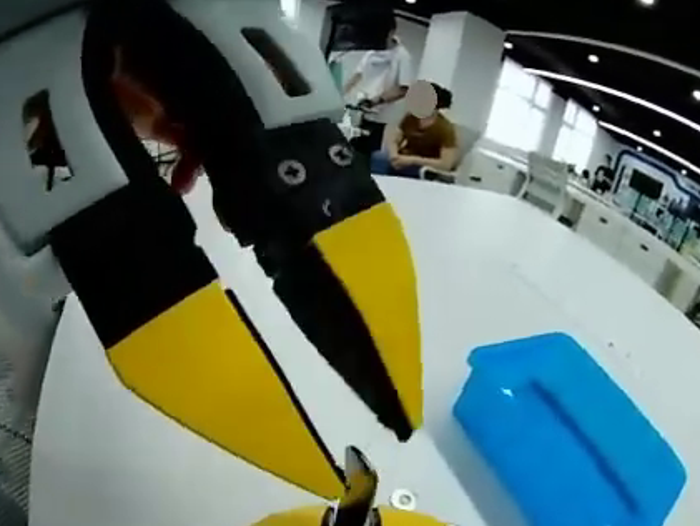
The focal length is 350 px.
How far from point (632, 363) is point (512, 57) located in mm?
5201

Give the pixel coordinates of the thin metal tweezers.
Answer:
(356, 493)

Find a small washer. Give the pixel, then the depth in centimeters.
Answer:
(406, 496), 16.3 centimeters

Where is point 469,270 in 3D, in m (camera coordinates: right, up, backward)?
(0.161, -0.006, -0.456)

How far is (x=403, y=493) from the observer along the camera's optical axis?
0.165m

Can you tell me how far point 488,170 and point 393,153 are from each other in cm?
140.0

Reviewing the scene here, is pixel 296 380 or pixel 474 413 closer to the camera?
pixel 474 413

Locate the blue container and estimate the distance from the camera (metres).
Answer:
(569,450), 0.201 metres

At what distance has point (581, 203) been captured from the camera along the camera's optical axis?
2264 millimetres

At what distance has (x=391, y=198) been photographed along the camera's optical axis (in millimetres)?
699

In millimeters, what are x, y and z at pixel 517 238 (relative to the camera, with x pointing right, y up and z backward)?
(334, 60, -650)

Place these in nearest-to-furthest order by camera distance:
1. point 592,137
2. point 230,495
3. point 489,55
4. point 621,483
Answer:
point 230,495 < point 621,483 < point 489,55 < point 592,137

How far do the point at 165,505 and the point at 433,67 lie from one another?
4648 mm

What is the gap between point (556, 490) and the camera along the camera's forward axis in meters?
0.137

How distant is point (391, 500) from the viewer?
0.160m

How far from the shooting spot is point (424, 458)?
18.9 centimetres

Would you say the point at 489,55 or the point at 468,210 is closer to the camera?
the point at 468,210

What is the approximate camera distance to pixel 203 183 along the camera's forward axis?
62.5 centimetres

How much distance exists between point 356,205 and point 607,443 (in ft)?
0.902

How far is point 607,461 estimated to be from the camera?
0.185 m
